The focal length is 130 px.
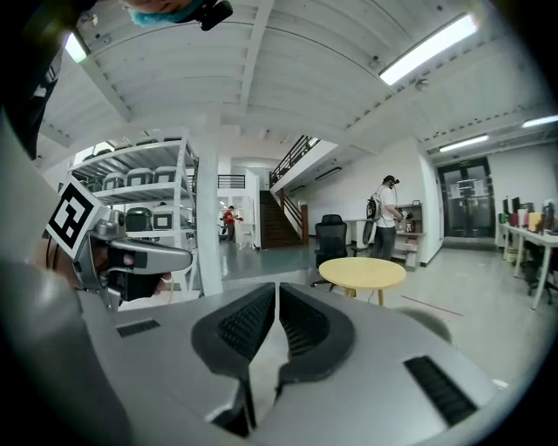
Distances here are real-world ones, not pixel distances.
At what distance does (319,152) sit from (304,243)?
2.66m

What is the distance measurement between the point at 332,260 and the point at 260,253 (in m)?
2.25

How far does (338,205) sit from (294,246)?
2021 millimetres

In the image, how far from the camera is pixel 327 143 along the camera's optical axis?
2.70 m

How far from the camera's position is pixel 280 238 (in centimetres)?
419.1

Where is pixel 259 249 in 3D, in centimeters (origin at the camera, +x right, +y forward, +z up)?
(-57.1, 356.1, -81.6)

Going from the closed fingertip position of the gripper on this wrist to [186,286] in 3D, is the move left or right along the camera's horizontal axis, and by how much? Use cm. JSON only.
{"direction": "left", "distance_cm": 82.8}

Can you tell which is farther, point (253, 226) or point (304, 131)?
point (253, 226)

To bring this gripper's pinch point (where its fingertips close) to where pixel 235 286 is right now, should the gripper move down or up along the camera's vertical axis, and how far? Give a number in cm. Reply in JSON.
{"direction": "down", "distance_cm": 85.8}

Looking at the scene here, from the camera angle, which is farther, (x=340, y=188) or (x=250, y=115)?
(x=340, y=188)

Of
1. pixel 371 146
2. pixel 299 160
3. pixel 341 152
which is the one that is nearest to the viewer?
pixel 371 146

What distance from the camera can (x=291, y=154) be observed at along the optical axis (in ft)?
16.38

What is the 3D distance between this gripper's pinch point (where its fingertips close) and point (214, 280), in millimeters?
1681

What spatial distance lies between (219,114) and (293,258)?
2.80 m

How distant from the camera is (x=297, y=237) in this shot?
169.68 inches

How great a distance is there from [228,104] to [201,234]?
1.91 meters

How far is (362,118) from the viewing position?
69.44 inches

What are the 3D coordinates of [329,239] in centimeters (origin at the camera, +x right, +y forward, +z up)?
(76.4, 196.0, -29.5)

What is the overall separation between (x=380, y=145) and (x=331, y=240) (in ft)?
8.95

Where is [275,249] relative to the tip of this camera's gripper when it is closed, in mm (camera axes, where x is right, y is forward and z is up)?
(-126, 3406, -748)

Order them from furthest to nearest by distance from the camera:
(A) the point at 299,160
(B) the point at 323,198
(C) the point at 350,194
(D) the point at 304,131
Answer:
(B) the point at 323,198
(A) the point at 299,160
(C) the point at 350,194
(D) the point at 304,131

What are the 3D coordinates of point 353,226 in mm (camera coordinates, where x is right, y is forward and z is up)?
(2102, 3467, -193)

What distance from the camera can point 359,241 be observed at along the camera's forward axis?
299.5 centimetres

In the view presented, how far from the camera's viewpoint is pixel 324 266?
931 mm

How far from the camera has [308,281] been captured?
78.39 inches

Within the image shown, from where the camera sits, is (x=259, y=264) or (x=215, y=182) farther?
(x=259, y=264)

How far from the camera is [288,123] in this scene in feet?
5.95
